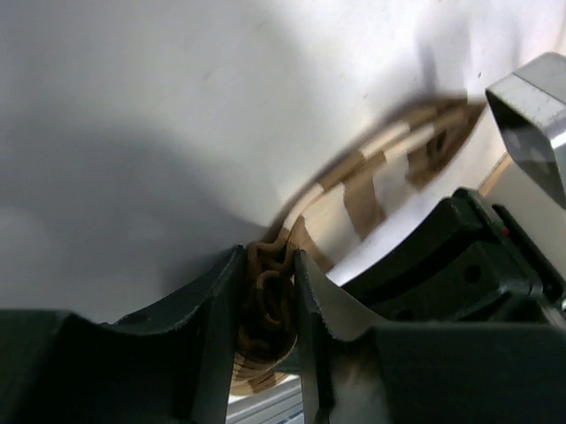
Which is the far one, pixel 34,114 or pixel 516,297? Tell me briefly.
It's pixel 516,297.
Which is the far one, pixel 205,359 or pixel 425,306? Tell me briefly.
It's pixel 425,306.
Which is the far one, pixel 40,181 or pixel 453,263? Tell me briefly.
It's pixel 453,263.
Pixel 224,246 closer than 30 cm to the lens? Return a boolean.
True
